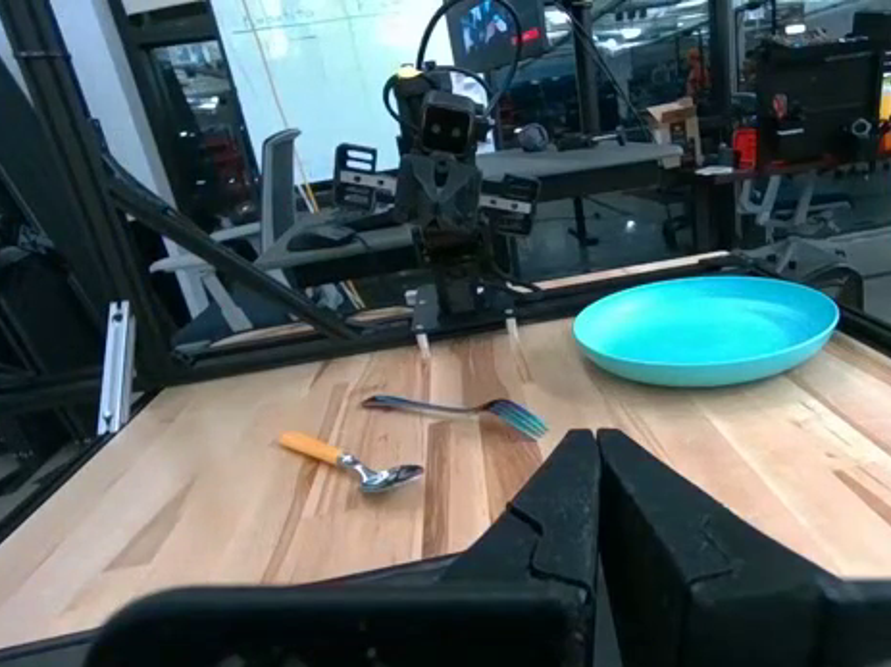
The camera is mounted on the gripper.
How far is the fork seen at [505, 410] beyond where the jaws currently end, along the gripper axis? Something like 38.5 cm.
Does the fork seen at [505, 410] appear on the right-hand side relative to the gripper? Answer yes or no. no
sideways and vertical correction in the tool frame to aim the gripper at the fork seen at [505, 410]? Shift 4.2 cm left and 18.3 cm down.
